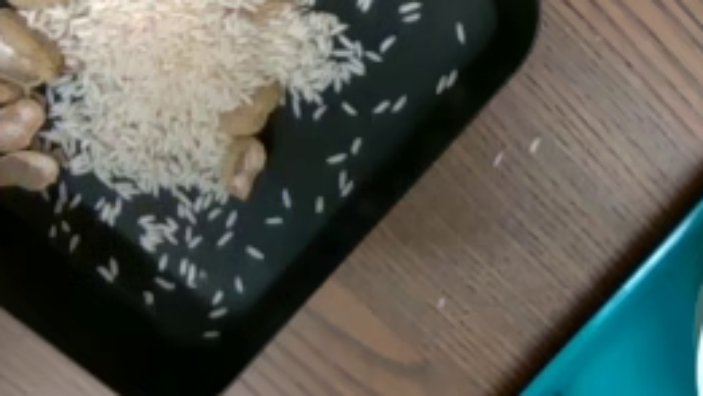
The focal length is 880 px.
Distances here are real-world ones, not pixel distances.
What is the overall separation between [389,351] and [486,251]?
0.171ft

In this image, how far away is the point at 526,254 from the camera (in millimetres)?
314

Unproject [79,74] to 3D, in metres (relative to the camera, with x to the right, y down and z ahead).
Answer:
(-0.087, -0.040, 0.309)

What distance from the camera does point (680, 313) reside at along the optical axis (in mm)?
309

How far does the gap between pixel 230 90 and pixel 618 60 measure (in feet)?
0.434

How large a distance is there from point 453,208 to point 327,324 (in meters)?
0.063

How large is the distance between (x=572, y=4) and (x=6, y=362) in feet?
0.783

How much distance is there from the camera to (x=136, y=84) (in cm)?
30.6

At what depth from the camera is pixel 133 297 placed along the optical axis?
327 mm

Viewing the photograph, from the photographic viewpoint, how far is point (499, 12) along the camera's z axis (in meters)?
0.298

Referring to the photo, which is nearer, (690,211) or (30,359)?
(690,211)

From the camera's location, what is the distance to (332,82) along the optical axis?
30.6 centimetres

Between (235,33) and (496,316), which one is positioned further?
(496,316)

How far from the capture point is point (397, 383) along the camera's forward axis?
1.072ft

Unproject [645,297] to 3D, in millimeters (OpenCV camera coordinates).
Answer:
(108, 36, 309)

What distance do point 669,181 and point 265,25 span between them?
0.150 m

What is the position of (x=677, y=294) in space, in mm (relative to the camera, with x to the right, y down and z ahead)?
(120, 36, 308)

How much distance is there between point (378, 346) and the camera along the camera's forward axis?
0.325 m

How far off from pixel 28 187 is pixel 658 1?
224 millimetres

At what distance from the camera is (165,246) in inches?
12.67

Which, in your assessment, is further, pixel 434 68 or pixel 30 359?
pixel 30 359
